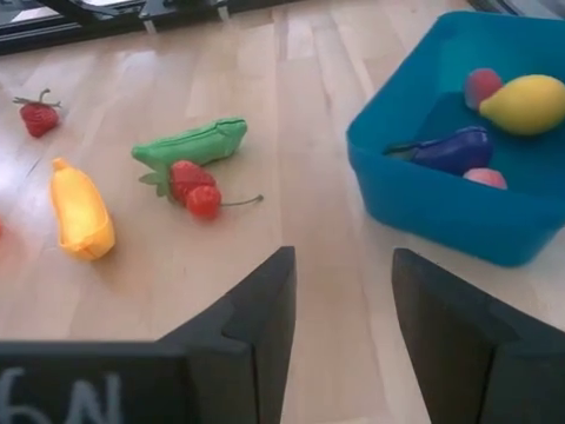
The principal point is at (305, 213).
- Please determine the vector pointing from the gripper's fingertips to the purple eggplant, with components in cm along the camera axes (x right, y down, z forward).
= 9.0, -5.7, 14.6
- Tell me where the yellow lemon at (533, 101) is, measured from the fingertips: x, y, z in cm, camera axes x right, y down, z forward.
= 15.0, -9.5, 15.6
